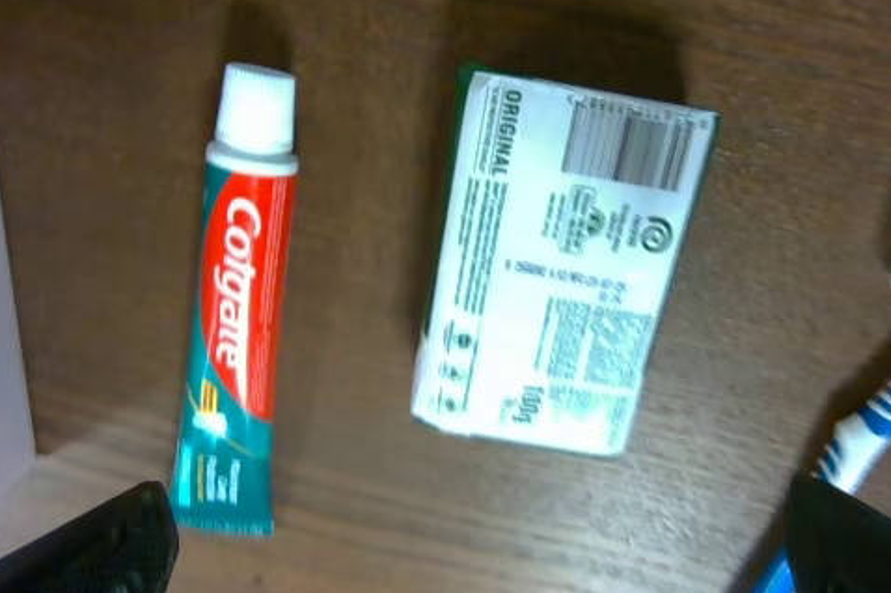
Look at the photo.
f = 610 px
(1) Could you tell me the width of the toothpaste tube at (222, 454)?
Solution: 2.1 cm
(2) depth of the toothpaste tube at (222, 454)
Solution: 17.6 cm
